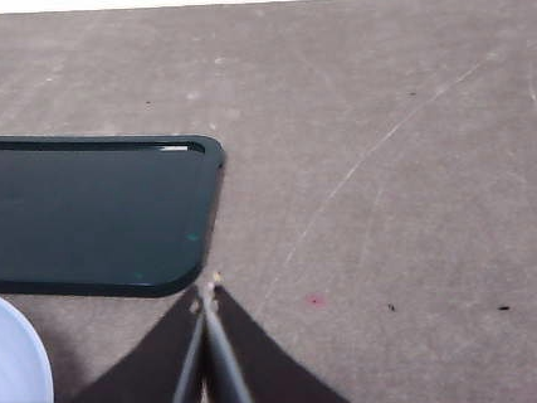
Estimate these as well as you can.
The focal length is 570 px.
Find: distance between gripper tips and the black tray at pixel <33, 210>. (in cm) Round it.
26cm
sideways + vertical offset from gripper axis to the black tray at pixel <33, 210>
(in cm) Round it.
left: 11cm; down: 7cm
